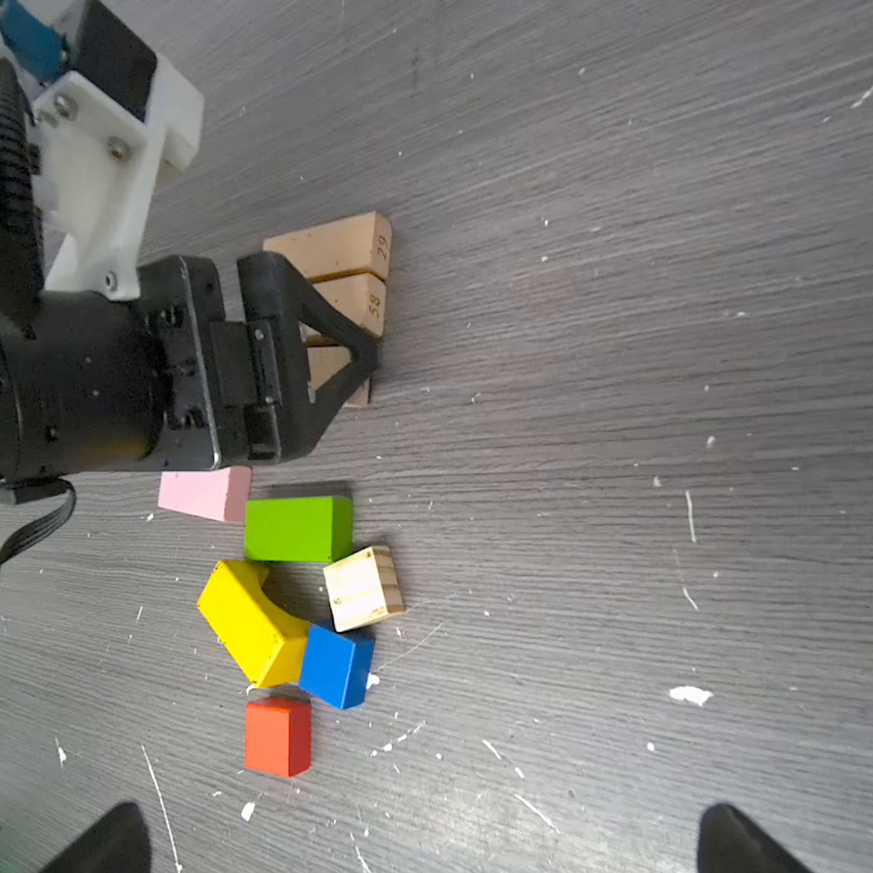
The straight-line distance between the green block at (296, 530) and the orange block at (274, 718) is 85 millimetres.
The blue block at (336, 669) is roughly 31 millimetres across.
The physical width of the orange block at (274, 718) comes out to 33 millimetres.
